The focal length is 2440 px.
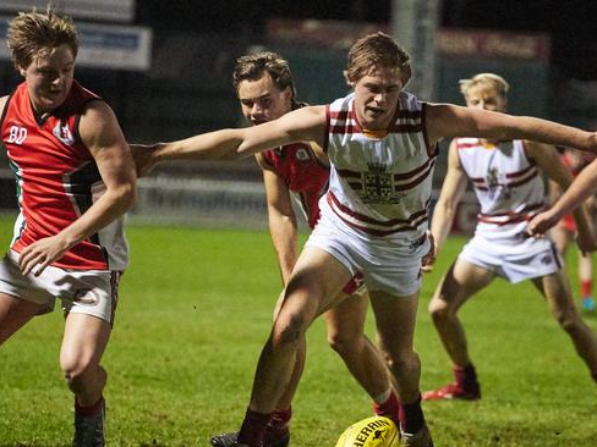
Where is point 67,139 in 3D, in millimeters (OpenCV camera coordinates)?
(-1009, -367, 10663)

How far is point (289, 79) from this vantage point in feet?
41.2

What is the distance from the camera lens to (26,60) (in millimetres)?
10577

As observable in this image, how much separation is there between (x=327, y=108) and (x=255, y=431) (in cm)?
153

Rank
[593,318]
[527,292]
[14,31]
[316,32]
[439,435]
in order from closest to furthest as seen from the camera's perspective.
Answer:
[14,31], [439,435], [593,318], [527,292], [316,32]

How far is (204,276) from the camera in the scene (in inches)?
1279

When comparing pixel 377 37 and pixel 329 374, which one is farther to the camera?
pixel 329 374

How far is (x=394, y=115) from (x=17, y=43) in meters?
1.77

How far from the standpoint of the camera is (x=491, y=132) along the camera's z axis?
11.0m

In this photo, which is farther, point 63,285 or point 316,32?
point 316,32

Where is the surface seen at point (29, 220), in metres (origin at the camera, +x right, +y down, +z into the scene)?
(-1.22, -0.01, 11.08)

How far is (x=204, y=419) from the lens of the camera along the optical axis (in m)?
14.6

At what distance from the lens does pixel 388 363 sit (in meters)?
12.3

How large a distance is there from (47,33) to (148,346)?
10288mm

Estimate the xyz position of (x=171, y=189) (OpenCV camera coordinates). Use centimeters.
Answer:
(-256, -68, 4922)

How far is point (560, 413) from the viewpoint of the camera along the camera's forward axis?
54.0 ft

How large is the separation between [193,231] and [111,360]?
2800cm

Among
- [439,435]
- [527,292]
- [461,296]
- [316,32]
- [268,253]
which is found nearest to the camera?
[439,435]

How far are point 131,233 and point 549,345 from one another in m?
20.5

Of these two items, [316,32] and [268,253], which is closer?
[268,253]

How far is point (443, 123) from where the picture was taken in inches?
433

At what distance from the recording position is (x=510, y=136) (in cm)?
1099

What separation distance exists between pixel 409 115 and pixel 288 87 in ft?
5.01
